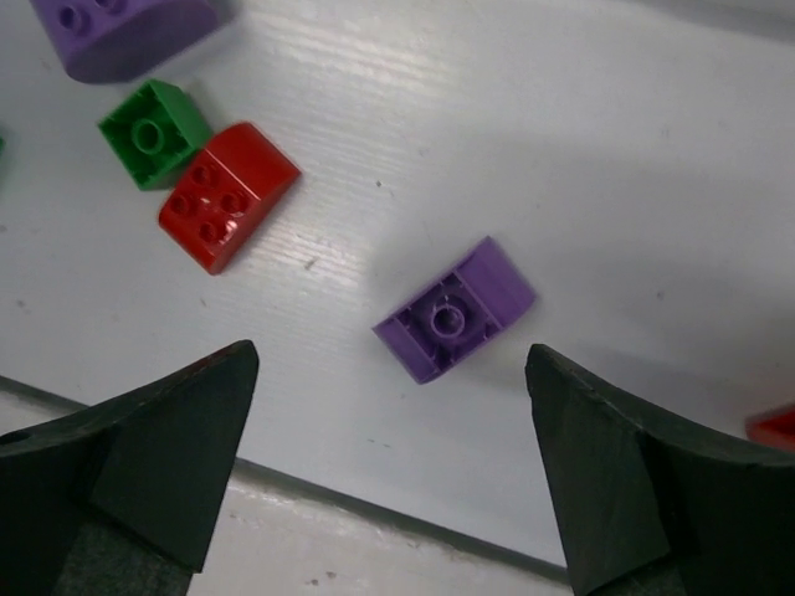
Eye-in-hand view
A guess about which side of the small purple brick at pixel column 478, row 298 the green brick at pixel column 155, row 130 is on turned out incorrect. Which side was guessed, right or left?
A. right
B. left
A
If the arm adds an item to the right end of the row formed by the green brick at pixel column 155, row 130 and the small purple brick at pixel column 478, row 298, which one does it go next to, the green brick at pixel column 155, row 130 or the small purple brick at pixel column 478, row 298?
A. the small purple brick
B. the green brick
A
